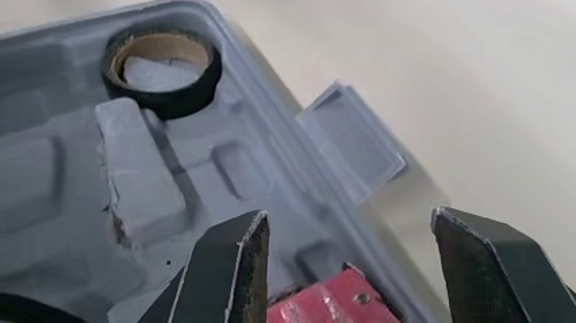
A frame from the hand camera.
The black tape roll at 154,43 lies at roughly 21.0 cm from the camera.
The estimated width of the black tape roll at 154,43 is 4.3 cm.
